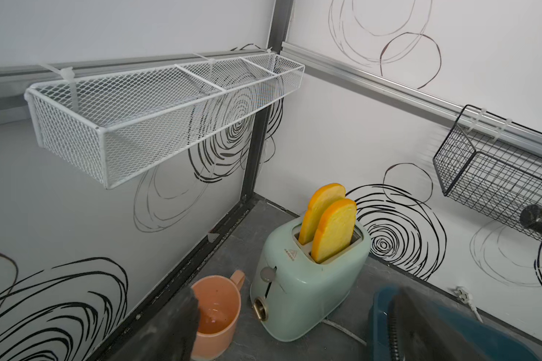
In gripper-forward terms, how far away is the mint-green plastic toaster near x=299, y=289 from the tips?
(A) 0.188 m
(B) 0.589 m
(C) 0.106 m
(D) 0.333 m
(A) 0.188 m
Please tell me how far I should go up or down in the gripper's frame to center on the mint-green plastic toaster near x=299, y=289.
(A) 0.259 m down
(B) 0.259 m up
(A) 0.259 m down
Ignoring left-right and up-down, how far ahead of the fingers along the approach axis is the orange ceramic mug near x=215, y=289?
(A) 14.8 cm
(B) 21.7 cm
(B) 21.7 cm
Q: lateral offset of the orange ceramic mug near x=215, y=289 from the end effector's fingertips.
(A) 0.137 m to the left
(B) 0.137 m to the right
(A) 0.137 m to the left
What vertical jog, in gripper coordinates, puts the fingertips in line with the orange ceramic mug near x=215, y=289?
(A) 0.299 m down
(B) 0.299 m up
(A) 0.299 m down
